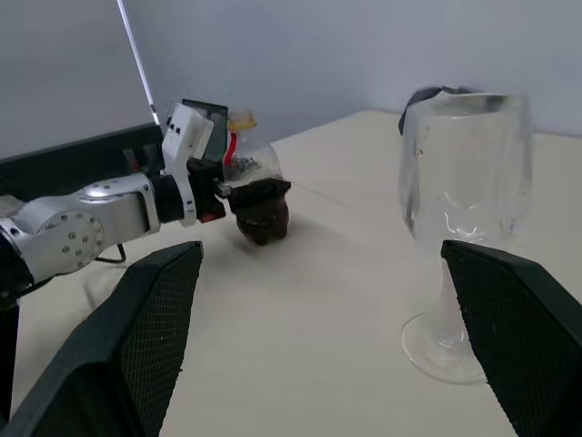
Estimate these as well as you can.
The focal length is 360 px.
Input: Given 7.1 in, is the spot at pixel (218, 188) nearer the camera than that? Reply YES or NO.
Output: NO
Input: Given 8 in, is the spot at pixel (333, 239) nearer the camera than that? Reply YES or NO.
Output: NO
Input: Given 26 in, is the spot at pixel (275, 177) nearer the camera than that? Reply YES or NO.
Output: YES
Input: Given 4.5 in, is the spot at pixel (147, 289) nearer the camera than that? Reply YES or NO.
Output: YES
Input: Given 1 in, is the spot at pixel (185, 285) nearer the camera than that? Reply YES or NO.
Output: NO
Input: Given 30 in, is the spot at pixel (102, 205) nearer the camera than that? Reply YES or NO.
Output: YES
